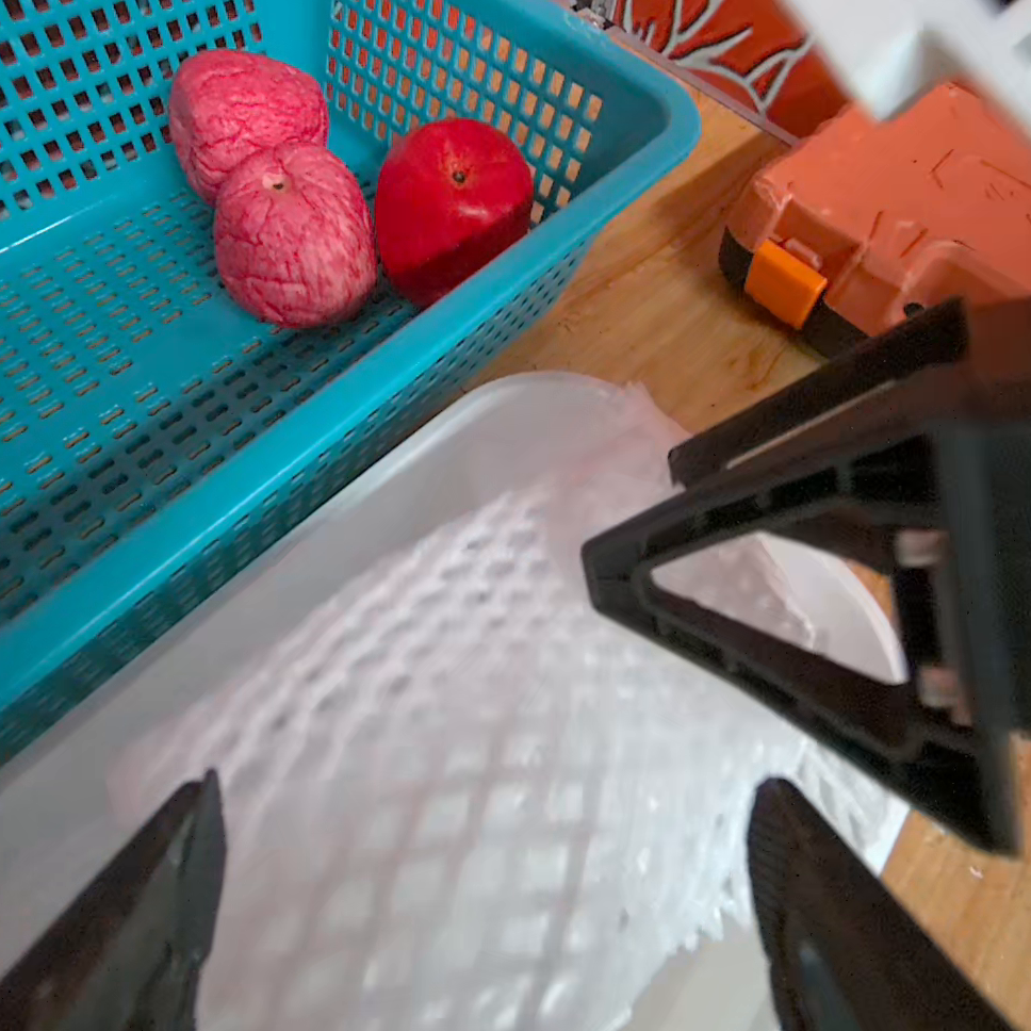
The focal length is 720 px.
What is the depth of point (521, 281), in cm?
21.7
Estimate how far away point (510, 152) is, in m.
0.315
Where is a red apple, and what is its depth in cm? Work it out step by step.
Location: (455, 170)
Opposite edges: (378, 250), (516, 147)
Size in the image = √((516 - 378)² + (250 - 147)²) = 172 px
Real size ≈ 7.3 cm
Depth = focal length × real size / size in the image = 720 × 7.3 / 172 = 30.6 cm
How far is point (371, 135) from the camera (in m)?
0.400
